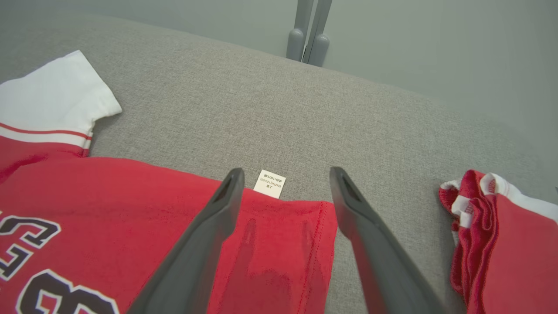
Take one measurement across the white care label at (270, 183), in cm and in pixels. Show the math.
Actual size ~ 2.5 cm
Edge pixels: (257, 179), (282, 188)
Size in the image = sqrt((282 - 257)**2 + (188 - 179)**2) = 27 px
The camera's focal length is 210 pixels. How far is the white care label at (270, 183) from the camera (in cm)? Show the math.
Depth = focal length * actual size / size in the image = 210 * 2.5 / 27 = 19.4 cm
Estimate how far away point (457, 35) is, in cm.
47.3
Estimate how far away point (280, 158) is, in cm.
22.6
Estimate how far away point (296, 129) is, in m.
0.25
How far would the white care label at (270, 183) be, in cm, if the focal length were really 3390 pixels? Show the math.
Depth = focal length * actual size / size in the image = 3390 * 2.5 / 27 = 313.9 cm
